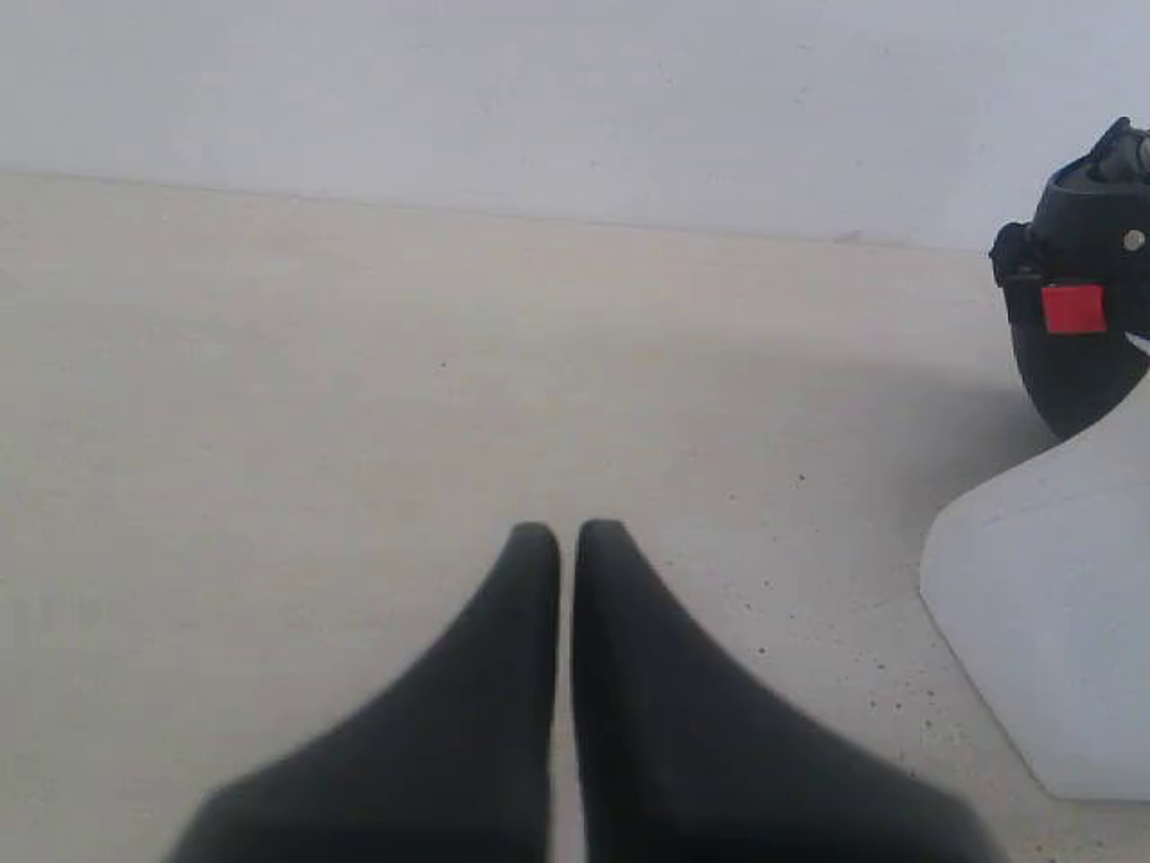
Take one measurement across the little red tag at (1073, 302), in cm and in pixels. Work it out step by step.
Physical span ≈ 2.1 cm
Edges: (1073, 284), (1073, 333)
Apparent span = 333 − 284 = 49 px
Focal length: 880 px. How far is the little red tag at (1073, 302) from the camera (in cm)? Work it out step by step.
Distance = focal length × physical span ÷ apparent span = 880 × 2.1 ÷ 49 = 37.7 cm
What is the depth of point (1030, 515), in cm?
32.9
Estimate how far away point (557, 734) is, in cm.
10.3
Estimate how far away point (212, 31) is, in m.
0.58
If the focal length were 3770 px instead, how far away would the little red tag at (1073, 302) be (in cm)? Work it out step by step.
Distance = focal length × physical span ÷ apparent span = 3770 × 2.1 ÷ 49 = 161.6 cm
